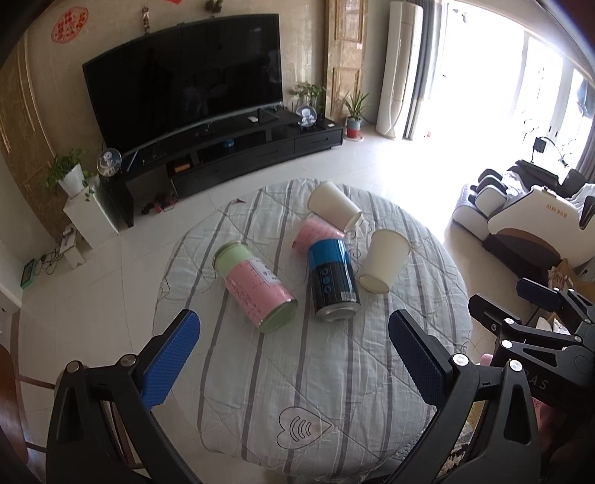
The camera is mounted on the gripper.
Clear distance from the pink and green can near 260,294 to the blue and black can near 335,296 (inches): 1 in
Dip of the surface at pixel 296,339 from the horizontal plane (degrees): 0 degrees
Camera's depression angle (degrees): 51 degrees
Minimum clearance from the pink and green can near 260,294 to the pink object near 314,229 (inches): 3 in
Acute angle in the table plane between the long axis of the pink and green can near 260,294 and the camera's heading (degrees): 42 degrees
